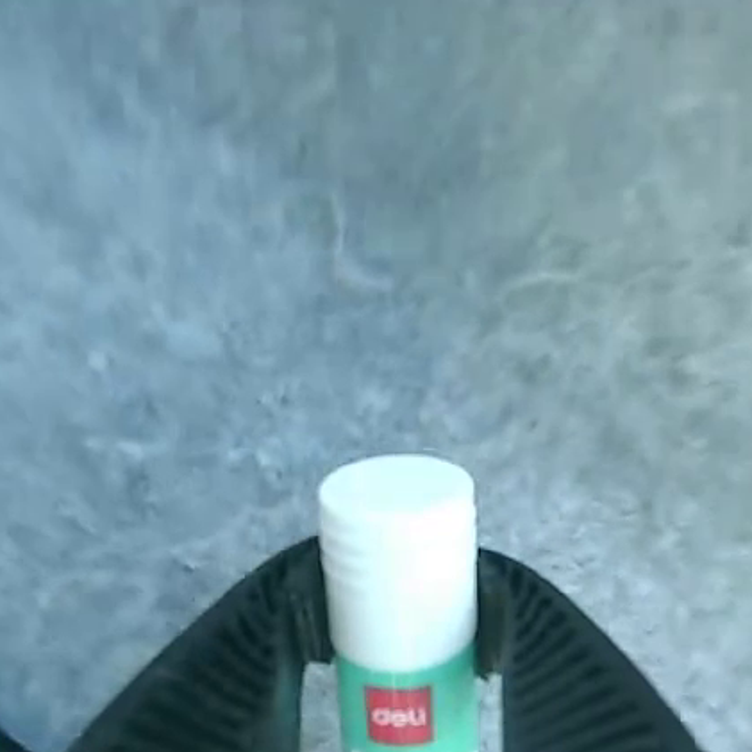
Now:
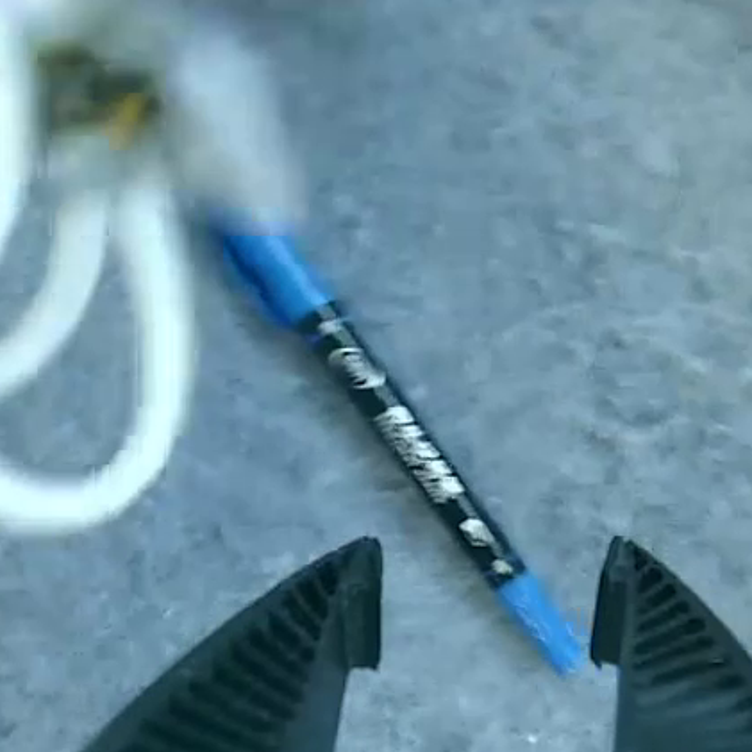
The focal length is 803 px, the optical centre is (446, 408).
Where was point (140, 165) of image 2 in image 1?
out of view
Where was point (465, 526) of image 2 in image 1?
out of view
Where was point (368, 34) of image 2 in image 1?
out of view
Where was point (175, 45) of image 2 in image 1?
out of view
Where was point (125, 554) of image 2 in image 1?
out of view
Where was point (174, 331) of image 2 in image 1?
out of view
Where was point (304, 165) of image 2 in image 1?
out of view
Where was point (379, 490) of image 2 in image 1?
out of view
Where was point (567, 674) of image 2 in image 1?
out of view
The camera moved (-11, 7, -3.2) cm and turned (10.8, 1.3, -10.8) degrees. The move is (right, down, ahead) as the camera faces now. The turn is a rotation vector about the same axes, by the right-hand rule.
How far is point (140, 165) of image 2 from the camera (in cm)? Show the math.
Same point in image 1: out of view, so can't triangulate
Depth by eye: about 19.0 cm
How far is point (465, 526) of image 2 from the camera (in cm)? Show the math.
Same point in image 1: out of view, so can't triangulate
Depth by eye: about 18.3 cm
